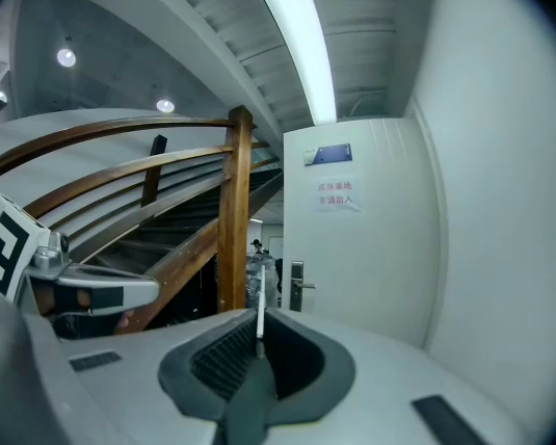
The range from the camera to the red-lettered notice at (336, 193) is 34 inches.
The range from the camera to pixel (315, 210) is 35 inches.
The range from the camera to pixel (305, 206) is 36 inches.
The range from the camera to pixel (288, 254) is 36 inches.
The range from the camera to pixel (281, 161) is 81 inches.
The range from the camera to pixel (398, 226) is 28 inches.
